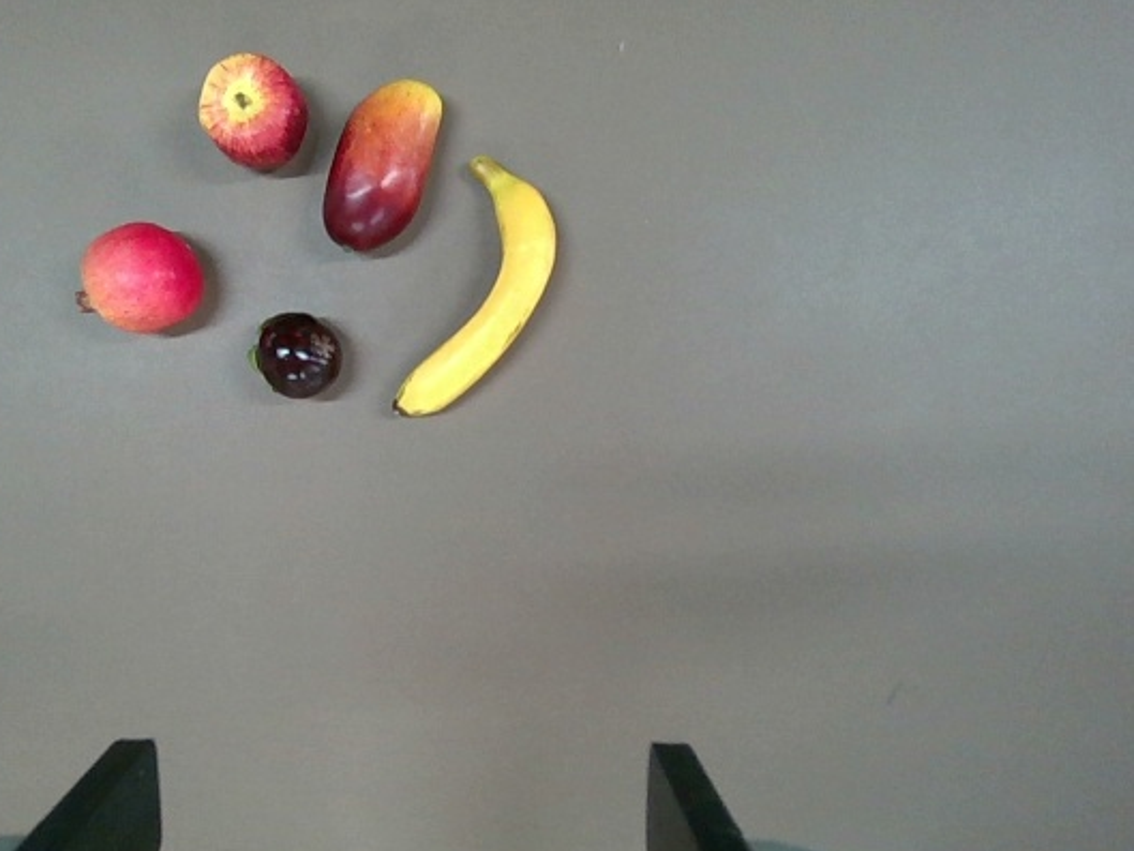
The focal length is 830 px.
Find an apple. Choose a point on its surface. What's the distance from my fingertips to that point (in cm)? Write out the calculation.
Where the fingertips would meet: at (402, 786), depth ≈ 16.4 cm
Apple: at (256, 114), depth ≈ 54.4 cm
Ahead = object depth − fingertip depth = 54.4 − 16.4 = 38.0 cm
Right of the fingertips ≈ -12.0 cm
Down from the fingertips ≈ -29.7 cm
Distance = √(ahead² + right² + down²) = √(38.0² + (-12.0)² + (-29.7)²) = 49.7 cm
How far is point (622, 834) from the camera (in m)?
0.660
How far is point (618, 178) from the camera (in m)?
0.602
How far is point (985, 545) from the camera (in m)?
0.624
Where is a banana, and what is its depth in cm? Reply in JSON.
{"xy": [470, 354], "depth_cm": 58.3}
